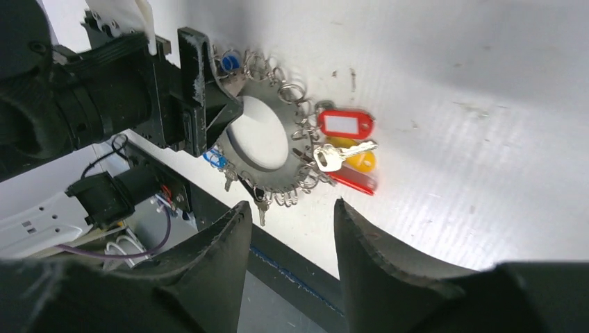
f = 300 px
The red-tagged key at (349, 124) has a width of 0.9 inches.
